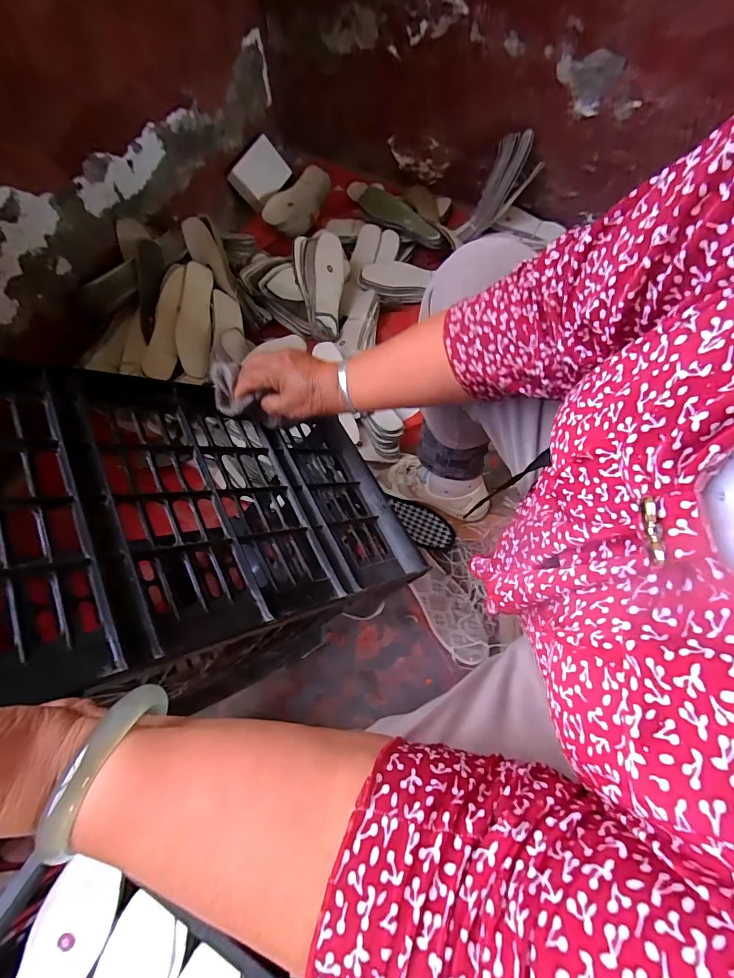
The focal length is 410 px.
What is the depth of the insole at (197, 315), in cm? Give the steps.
Edges: (195, 262), (192, 383)
Physical span ≈ 24.0 cm
Span in the image = √((195 - 192)² + (383 - 262)²) = 121 px
Distance from the camera = focal length · physical span / span in the image = 410 · 24.0 / 121 = 81.3 cm
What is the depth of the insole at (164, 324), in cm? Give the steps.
Edges: (183, 265), (154, 379)
Physical span ≈ 22.8 cm
Span in the image = √((183 - 154)² + (379 - 265)²) = 118 px
Distance from the camera = focal length · physical span / span in the image = 410 · 22.8 / 118 = 79.2 cm
